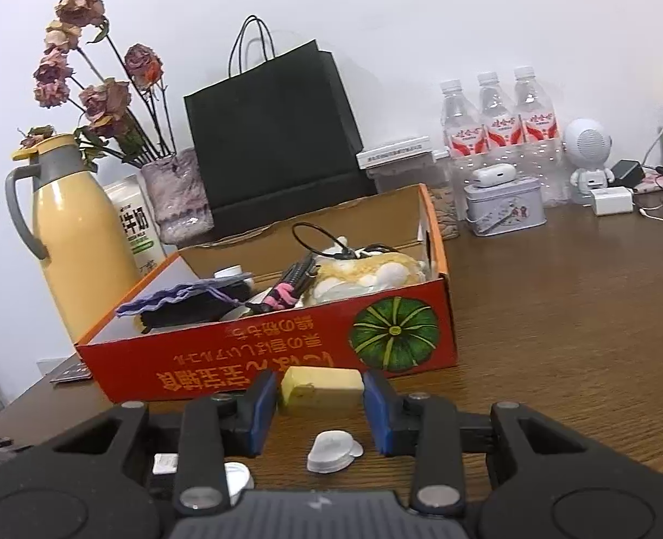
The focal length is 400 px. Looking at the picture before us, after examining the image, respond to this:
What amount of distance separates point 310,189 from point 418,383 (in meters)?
0.388

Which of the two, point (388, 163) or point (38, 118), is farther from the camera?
point (38, 118)

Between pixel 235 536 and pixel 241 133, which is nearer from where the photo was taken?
pixel 235 536

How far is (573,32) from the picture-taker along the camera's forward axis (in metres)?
0.498

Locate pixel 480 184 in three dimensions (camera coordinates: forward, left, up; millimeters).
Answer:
(515, -202, 115)

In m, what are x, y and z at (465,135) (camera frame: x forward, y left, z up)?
(0.561, -0.201, 0.201)

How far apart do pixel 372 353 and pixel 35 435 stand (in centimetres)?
35.2

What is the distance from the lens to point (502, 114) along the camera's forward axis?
552mm

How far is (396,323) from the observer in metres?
0.249

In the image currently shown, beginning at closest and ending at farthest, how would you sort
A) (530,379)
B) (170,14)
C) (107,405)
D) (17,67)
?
(530,379), (107,405), (170,14), (17,67)

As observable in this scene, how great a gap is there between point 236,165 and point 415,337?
0.454 meters

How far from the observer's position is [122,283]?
492 millimetres

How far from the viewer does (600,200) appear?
1.487ft

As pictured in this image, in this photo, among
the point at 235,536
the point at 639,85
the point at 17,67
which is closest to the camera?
the point at 235,536

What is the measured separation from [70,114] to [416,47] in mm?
768

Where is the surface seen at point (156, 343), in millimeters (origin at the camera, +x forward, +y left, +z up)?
(290, 136, -57)

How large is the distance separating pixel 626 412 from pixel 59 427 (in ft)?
1.513

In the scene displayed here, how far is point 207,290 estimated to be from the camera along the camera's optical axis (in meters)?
0.346

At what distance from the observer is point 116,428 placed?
0.076 m

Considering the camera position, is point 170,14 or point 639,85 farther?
point 170,14

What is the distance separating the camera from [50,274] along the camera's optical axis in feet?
1.460

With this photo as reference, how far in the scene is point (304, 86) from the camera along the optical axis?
53.2 cm

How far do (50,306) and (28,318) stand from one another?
0.162 m
